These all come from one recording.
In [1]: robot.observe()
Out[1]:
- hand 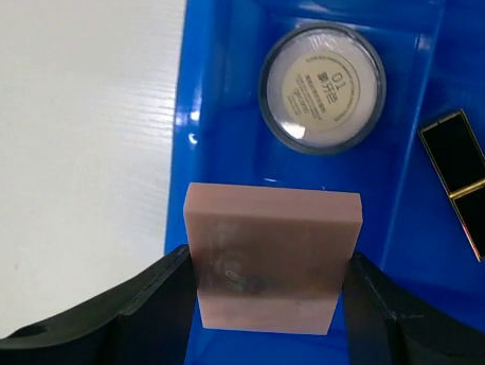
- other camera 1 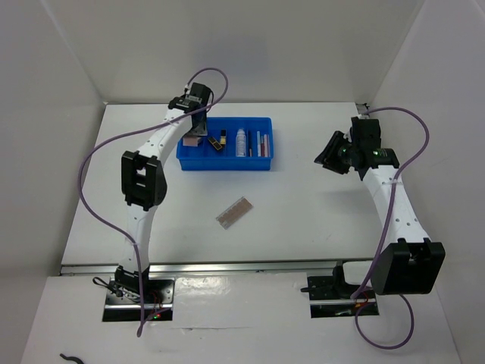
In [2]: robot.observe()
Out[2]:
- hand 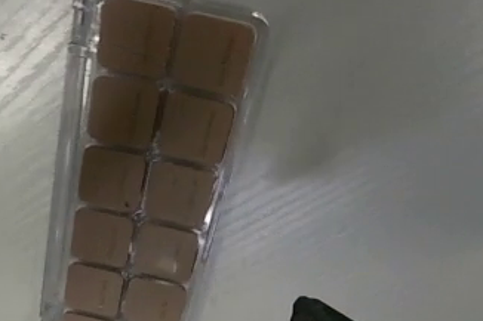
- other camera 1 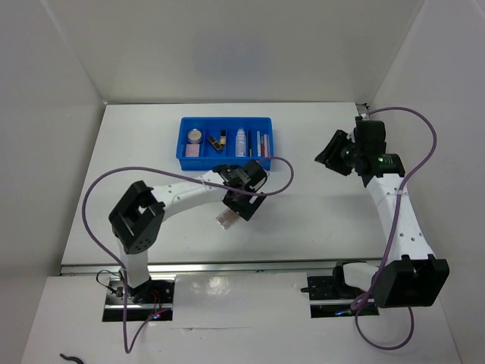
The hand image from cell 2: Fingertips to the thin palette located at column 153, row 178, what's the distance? About 42 millimeters from the thin palette located at column 153, row 178.
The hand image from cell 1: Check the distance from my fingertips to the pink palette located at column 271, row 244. My estimate: 21 millimeters.
